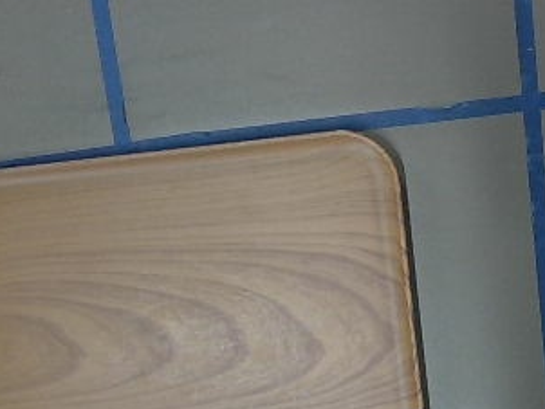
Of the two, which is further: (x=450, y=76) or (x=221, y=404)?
(x=221, y=404)

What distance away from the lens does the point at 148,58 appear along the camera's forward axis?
1.688 feet

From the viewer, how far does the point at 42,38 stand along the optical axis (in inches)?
20.63

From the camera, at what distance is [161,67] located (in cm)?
51.4

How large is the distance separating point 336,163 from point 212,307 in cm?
11.7

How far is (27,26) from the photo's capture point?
1.722 feet

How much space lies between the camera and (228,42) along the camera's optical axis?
50.6 centimetres

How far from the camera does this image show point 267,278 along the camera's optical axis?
51.0 cm

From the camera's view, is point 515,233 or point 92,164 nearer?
point 515,233

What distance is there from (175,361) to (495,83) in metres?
0.256

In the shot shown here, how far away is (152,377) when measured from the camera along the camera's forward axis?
52.7 centimetres

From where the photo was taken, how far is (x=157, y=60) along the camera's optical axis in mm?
514

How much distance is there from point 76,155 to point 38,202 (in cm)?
3.7

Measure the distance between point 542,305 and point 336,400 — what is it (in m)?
0.139

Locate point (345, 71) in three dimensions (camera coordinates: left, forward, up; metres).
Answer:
(-0.043, 0.496, 0.078)

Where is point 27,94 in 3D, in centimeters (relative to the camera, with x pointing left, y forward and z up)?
(14.5, 52.8, 6.5)

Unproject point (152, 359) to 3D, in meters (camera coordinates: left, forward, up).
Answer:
(0.074, 0.526, -0.096)

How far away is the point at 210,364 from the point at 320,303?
7.9 cm

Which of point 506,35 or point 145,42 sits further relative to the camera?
point 145,42

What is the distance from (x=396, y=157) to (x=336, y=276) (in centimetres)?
8.0

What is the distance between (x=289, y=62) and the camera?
50.1 centimetres
